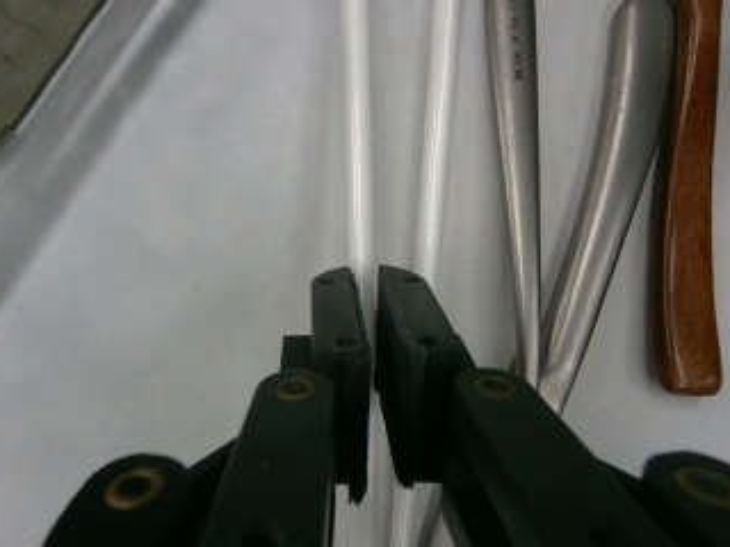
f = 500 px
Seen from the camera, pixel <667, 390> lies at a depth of 129 millimeters.
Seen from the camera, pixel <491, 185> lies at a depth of 137 millimeters.
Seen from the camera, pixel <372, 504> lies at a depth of 117 millimeters.
